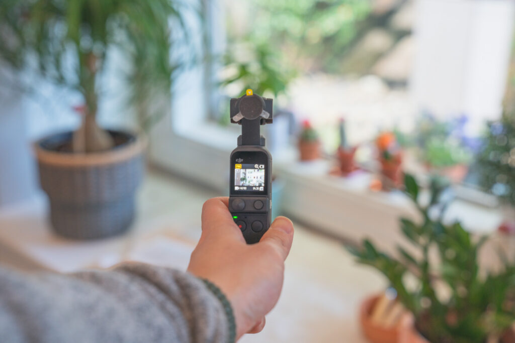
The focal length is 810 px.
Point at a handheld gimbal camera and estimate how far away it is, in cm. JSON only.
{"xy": [252, 168], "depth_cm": 56.8}
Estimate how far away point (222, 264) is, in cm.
56.0
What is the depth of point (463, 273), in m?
0.792
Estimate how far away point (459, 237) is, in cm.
78.4
